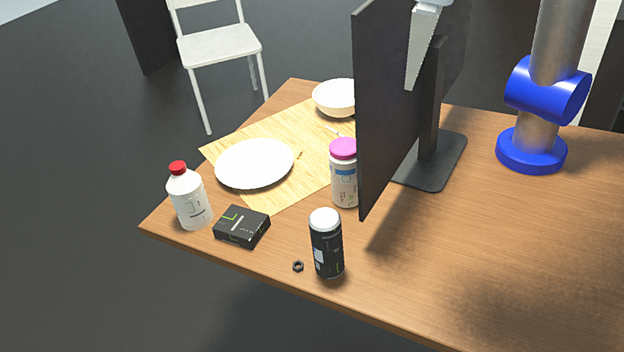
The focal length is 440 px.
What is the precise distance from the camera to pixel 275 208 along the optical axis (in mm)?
923

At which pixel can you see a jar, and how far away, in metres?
[343, 171], 0.835 metres

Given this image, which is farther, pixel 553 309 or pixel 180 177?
pixel 180 177

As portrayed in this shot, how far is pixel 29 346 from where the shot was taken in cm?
168.6

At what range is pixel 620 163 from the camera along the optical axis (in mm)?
929

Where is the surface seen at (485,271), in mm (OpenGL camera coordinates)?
(299, -164, -760)

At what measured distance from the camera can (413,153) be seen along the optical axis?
1.003 meters

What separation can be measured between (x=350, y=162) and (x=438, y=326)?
1.037ft

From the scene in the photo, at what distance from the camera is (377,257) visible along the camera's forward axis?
0.805 metres

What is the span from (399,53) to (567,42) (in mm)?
302

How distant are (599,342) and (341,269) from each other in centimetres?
39.9

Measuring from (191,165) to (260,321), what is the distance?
3.531 ft

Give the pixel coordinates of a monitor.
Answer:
[398,108]

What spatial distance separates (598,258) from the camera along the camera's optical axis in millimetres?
759

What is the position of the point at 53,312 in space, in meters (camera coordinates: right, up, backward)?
(-1.040, -0.549, -1.791)

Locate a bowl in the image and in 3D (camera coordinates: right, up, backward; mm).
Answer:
(335,98), at (64, 213, -1204)

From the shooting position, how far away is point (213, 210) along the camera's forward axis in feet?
3.080

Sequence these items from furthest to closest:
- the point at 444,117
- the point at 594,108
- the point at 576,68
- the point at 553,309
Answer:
the point at 594,108
the point at 444,117
the point at 576,68
the point at 553,309

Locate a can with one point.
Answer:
(327, 243)

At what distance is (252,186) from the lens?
0.955m

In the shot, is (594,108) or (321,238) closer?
(321,238)
